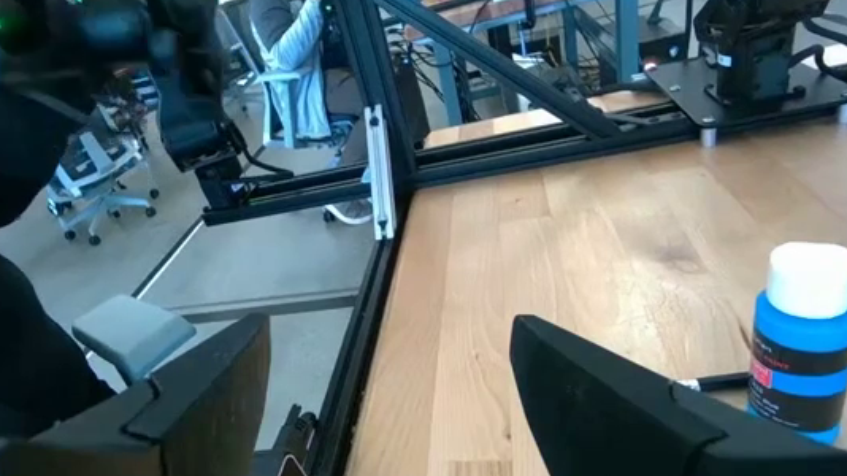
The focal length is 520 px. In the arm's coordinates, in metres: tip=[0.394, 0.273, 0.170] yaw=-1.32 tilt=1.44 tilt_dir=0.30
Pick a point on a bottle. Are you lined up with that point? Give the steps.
Bottle: at (806, 310)
Where the gripper would land, going straight down: below the picture
Error right in the picture ~ 0.150 m
Error up in the picture ~ 0.085 m
Picture right, in the arm's axes = (cos(yaw), sin(yaw)) = (cos(-1.32), sin(-1.32)) = (0.248, -0.969)
Picture up, in the arm's axes = (-sin(yaw), cos(yaw)) = (0.969, 0.248)
Move = error right * picture right + error up * picture up = 0.150 * (0.248, -0.969) + 0.085 * (0.969, 0.248) = (0.120, -0.124) m
Goal = tip + move = (0.394, 0.273) + (0.120, -0.124) = (0.514, 0.149) m
Length of the move = sqrt(0.120**2 + (-0.124)**2) = 0.173 m
Lined up (within 0.02 m)? 0.173 >= 0.02, so no
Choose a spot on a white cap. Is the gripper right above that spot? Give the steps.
White cap: at (814, 268)
Where the gripper would land, going straight down: below the picture
Error right in the picture ~ 0.154 m
Error up in the picture ~ 0.089 m
Picture right, in the arm's axes = (cos(yaw), sin(yaw)) = (cos(-1.32), sin(-1.32)) = (0.248, -0.969)
Picture up, in the arm's axes = (-sin(yaw), cos(yaw)) = (0.969, 0.248)
Move = error right * picture right + error up * picture up = 0.154 * (0.248, -0.969) + 0.089 * (0.969, 0.248) = (0.124, -0.127) m
Goal = tip + move = (0.394, 0.273) + (0.124, -0.127) = (0.518, 0.146) m
Length of the move = sqrt(0.124**2 + (-0.127)**2) = 0.177 m
Lined up (within 0.02 m)? 0.177 >= 0.02, so no
